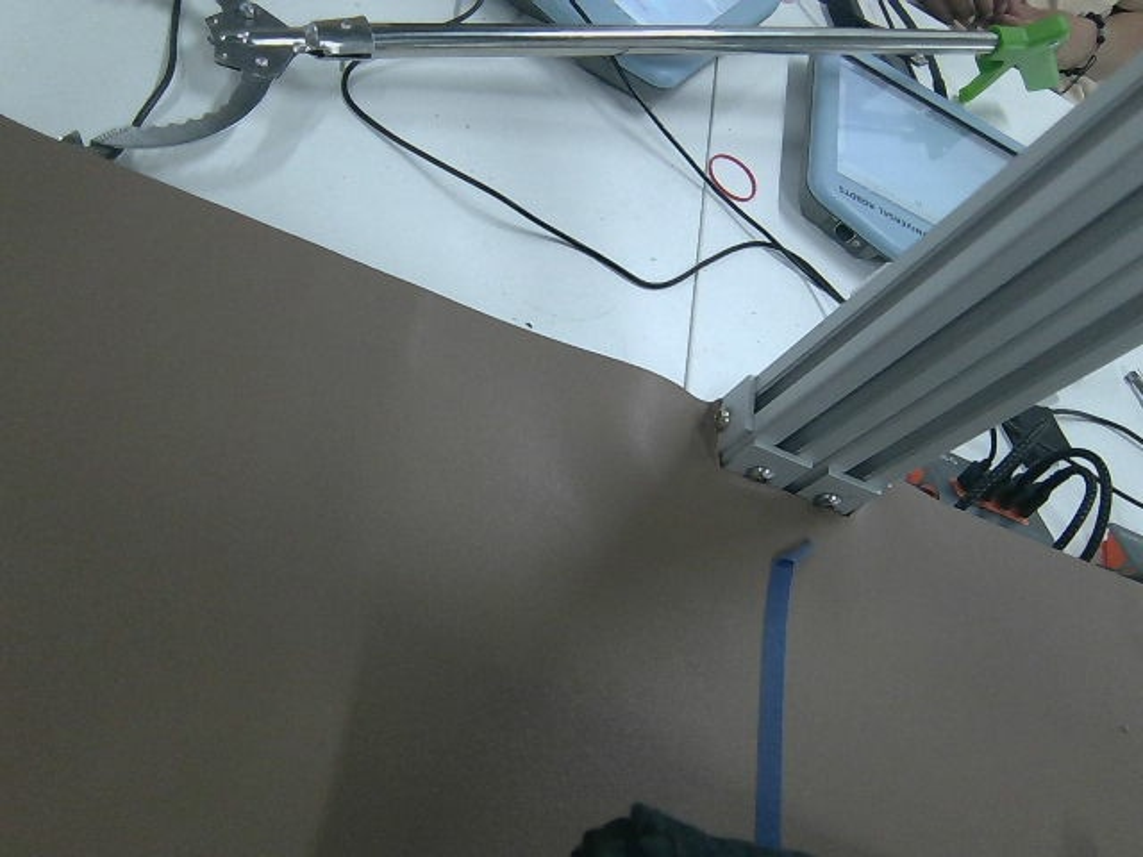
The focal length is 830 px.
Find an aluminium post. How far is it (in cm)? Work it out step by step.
Position in the image: (927, 386)
Edge pixels: (920, 245), (1045, 396)
Size in the image = sqrt((1045 - 920)^2 + (396 - 245)^2) = 196 px
Real size ≈ 6.4 cm
Depth = focal length * real size / size in the image = 830 * 6.4 / 196 = 27.1 cm
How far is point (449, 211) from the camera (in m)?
0.478
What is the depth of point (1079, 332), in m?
0.240
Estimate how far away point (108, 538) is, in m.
0.231
